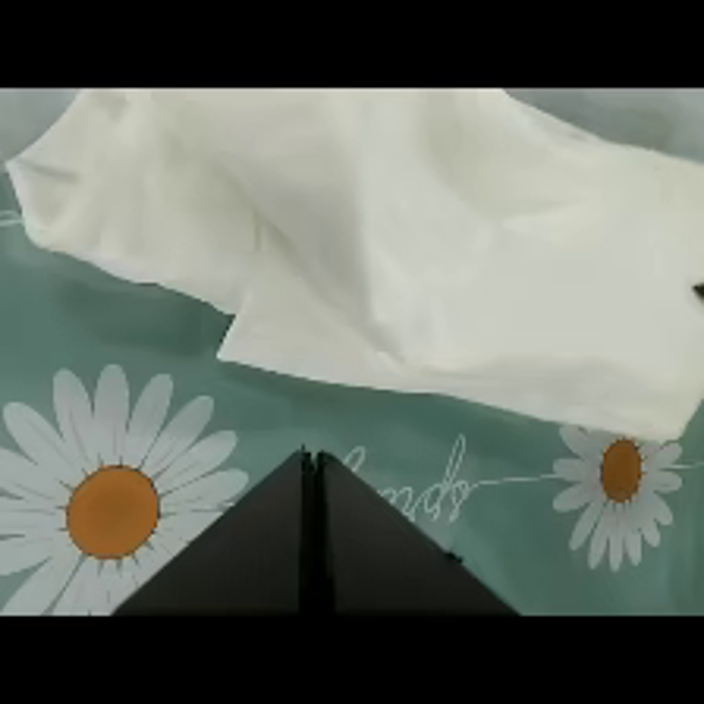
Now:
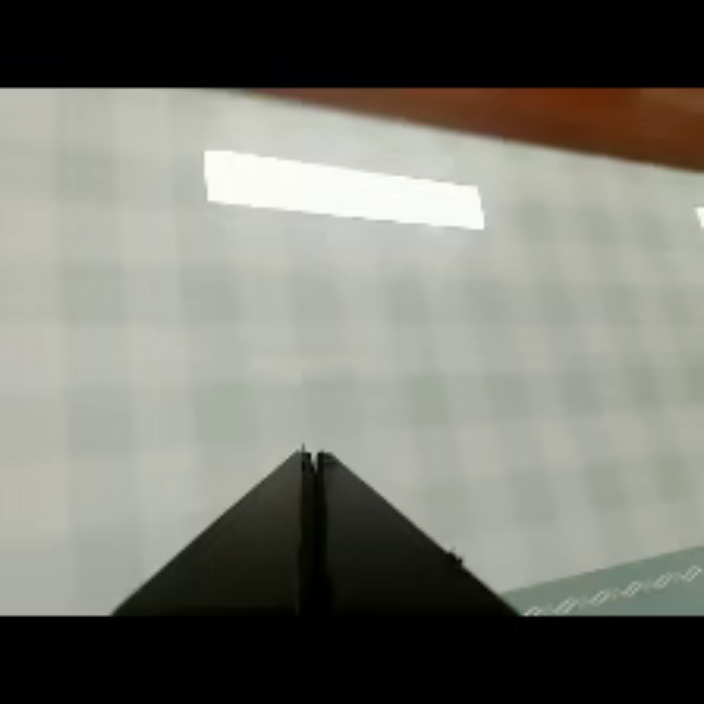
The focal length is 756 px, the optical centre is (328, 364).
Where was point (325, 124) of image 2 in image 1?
out of view
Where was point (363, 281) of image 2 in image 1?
out of view
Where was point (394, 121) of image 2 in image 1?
out of view
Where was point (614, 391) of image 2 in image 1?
out of view
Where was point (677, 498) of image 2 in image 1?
out of view
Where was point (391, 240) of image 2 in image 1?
out of view
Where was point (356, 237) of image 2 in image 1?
out of view
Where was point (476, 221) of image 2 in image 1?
out of view
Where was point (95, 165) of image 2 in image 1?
out of view
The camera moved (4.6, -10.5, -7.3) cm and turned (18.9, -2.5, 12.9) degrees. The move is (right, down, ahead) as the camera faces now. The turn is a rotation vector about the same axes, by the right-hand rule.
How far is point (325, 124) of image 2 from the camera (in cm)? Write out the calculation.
Match in image 1: out of view, so can't triangulate
Depth by eye ≈ 59.8 cm
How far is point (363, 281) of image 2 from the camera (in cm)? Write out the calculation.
Match in image 1: out of view, so can't triangulate
Depth by eye ≈ 55.5 cm
